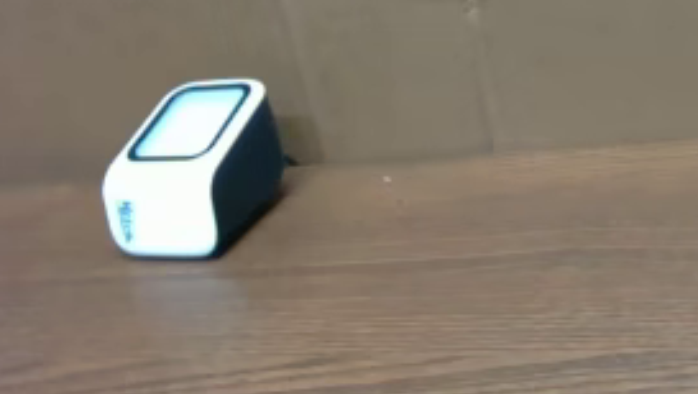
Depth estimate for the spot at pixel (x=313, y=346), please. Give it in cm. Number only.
47.2

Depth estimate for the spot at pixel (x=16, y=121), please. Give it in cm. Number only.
82.8

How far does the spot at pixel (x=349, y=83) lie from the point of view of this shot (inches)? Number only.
26.6

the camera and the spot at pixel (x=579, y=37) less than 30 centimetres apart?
No

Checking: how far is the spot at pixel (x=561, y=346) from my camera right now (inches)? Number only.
16.2

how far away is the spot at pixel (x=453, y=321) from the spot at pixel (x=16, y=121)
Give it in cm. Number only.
52.8

